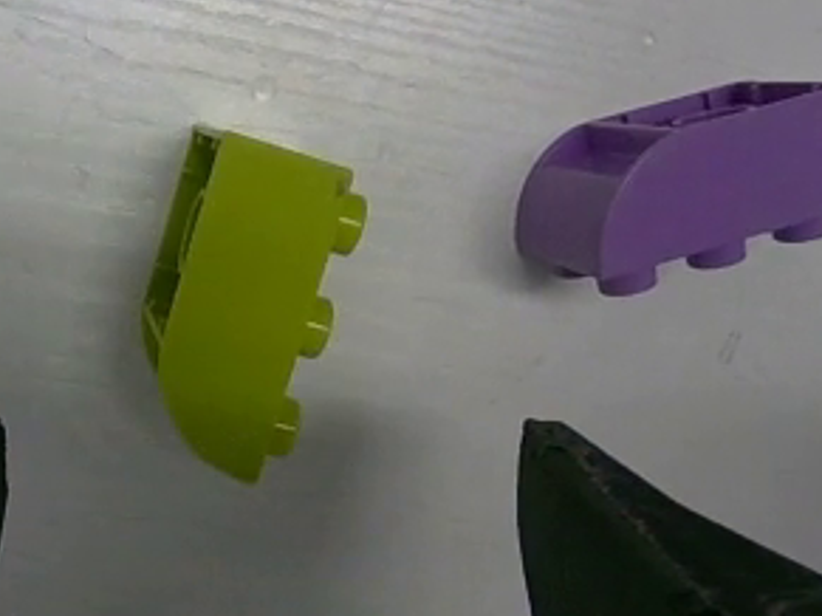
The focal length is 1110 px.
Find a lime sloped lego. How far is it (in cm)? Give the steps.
Position in the image: (247, 300)
Edge pixels: (196, 453), (287, 147)
Size in pixels = √((287 − 196)² + (453 − 147)²) = 319 px
Actual size ≈ 4.5 cm
Depth = focal length × actual size ÷ size in pixels = 1110 × 4.5 ÷ 319 = 15.7 cm
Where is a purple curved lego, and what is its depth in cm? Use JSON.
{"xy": [735, 176], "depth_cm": 16.7}
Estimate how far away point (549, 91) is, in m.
0.19
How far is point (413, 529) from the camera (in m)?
0.20
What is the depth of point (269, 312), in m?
0.16
